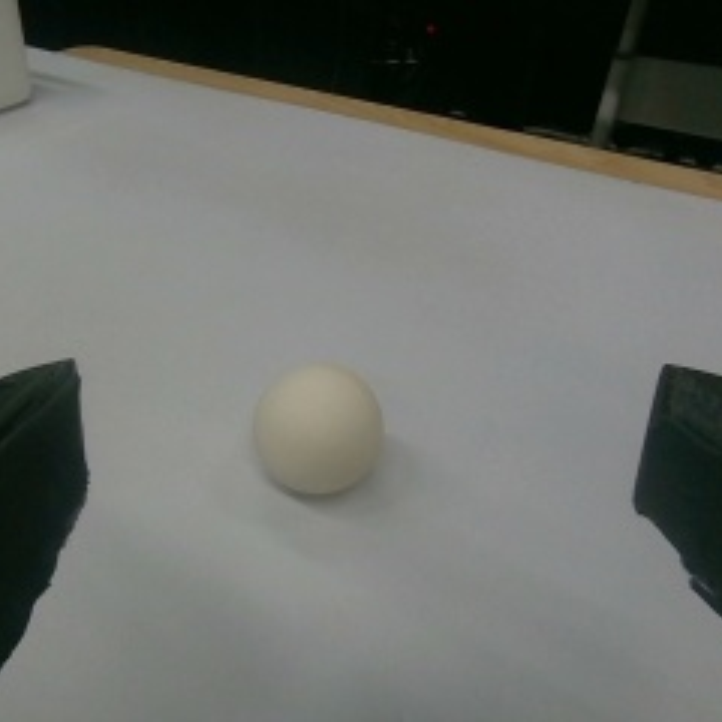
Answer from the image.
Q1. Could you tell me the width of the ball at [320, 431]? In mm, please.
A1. It's about 38 millimetres across.

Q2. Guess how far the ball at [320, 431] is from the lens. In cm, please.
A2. About 18.3 centimetres from the camera.

